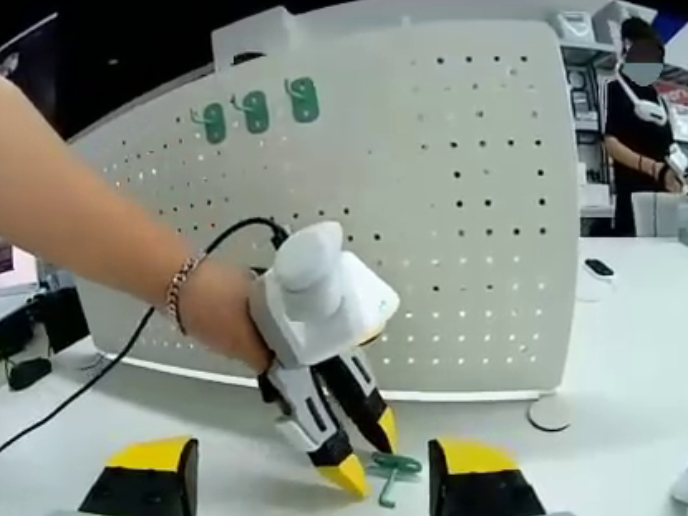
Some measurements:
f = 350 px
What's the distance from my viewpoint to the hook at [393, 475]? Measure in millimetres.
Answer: 248 millimetres
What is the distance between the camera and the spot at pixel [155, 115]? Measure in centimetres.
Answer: 35 centimetres
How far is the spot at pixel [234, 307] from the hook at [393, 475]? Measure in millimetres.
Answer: 188 millimetres
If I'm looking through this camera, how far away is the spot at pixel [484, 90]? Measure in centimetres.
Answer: 26 centimetres
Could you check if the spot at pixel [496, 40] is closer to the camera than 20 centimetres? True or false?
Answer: False
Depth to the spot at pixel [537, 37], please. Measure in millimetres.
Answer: 235 millimetres
